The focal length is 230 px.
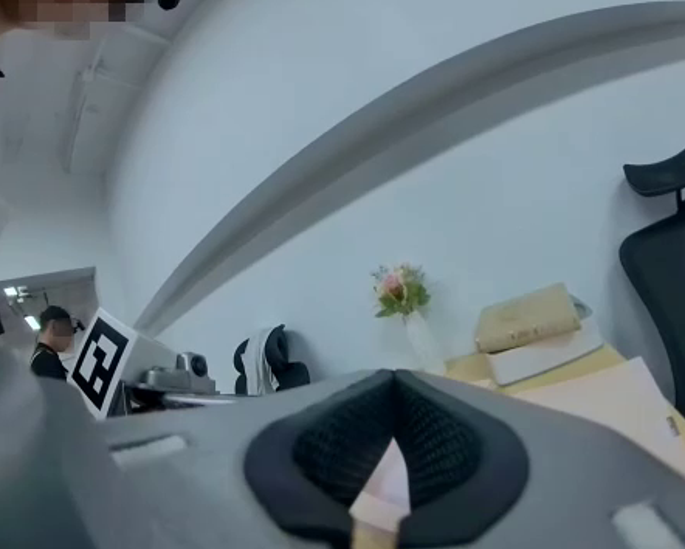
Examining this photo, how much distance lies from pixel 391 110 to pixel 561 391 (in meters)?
0.81

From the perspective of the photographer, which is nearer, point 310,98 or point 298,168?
point 310,98

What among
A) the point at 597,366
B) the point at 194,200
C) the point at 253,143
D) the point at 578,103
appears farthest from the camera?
the point at 194,200

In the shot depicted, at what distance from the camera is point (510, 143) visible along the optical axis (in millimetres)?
493

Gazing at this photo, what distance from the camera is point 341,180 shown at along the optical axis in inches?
30.51

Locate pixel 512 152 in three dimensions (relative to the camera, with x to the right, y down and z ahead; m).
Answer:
(0.470, -0.347, 0.498)

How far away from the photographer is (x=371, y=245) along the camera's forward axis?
29.98 inches

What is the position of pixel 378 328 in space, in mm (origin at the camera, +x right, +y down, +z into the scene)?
(122, 188, 802)

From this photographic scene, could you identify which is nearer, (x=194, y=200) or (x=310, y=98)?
(x=310, y=98)

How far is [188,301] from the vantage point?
1.43 m

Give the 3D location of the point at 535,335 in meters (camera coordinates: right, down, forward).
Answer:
(0.379, 0.134, 0.366)

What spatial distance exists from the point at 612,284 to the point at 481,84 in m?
0.74

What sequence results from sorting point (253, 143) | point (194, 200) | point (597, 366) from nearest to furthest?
point (597, 366)
point (253, 143)
point (194, 200)

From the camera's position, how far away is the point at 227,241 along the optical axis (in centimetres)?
107.5

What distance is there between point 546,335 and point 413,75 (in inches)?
27.07

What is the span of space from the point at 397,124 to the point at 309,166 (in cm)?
32.2

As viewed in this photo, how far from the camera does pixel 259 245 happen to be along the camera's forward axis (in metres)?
1.01

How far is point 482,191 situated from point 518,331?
1.322ft

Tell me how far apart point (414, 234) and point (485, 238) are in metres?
0.22

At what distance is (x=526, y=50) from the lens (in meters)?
0.36

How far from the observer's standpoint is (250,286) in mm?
1087

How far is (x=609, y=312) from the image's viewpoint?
1.375 feet
